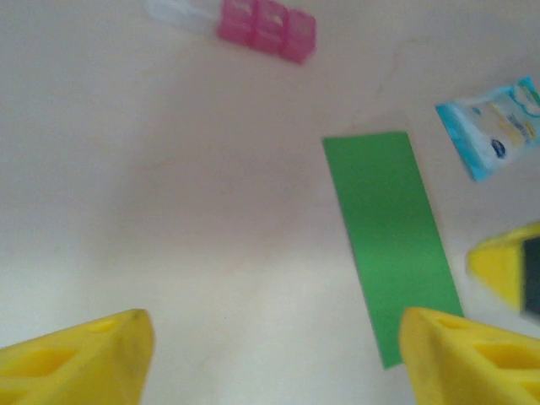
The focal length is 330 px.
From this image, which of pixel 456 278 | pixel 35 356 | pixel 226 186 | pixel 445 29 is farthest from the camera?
pixel 445 29

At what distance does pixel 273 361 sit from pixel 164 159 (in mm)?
162

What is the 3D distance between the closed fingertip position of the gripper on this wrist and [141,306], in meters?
0.146

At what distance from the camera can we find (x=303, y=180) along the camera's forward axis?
0.276m

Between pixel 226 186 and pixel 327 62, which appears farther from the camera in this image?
pixel 327 62

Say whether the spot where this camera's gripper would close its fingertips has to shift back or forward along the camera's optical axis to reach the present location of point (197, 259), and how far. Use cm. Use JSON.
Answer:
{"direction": "forward", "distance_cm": 13.5}

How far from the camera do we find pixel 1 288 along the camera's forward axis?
0.609 ft

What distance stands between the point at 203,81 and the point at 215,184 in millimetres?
87

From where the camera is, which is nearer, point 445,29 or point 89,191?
point 89,191

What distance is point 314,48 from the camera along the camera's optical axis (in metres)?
0.295

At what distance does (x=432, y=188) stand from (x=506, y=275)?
0.173 meters

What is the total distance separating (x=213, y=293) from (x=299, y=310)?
0.066 m

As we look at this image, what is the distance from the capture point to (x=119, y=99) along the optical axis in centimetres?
23.8

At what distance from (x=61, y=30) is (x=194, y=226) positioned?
17.0 cm

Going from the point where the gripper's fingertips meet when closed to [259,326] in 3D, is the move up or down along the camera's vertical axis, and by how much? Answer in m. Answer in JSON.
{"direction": "down", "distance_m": 0.052}

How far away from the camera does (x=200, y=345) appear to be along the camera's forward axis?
0.707ft

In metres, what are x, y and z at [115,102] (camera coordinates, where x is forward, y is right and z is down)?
(0.236, -0.111, -0.071)

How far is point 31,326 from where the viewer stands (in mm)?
186

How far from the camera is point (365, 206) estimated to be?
0.959ft

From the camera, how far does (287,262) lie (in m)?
0.252

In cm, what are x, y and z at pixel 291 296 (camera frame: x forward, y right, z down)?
(24.7, 1.6, 7.0)

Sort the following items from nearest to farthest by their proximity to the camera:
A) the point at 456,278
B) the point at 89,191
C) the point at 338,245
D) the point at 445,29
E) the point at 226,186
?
the point at 89,191 → the point at 226,186 → the point at 338,245 → the point at 456,278 → the point at 445,29

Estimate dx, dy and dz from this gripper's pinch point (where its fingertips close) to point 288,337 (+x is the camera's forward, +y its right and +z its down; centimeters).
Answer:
(14.4, 1.2, 6.3)

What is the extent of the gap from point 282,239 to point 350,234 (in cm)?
6.3

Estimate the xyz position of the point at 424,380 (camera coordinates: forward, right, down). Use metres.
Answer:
(0.080, 0.038, 0.044)

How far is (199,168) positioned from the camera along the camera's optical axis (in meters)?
0.247

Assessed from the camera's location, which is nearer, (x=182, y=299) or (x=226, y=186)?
(x=182, y=299)
